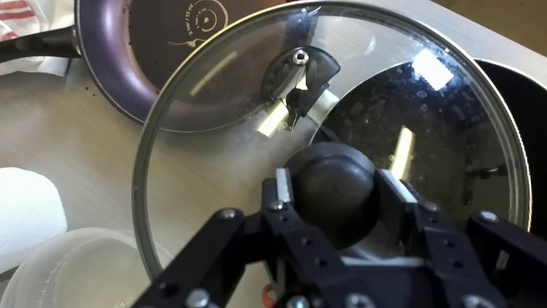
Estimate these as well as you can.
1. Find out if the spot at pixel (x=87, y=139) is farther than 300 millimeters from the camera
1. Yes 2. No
1
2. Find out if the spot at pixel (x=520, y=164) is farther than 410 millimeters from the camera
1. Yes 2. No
2
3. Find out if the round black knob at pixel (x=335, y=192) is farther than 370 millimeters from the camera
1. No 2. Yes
1
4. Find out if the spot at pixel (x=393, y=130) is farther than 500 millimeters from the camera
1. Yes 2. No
2
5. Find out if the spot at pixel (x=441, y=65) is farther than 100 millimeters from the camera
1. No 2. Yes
2
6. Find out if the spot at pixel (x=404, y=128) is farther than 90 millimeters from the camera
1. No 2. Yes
2
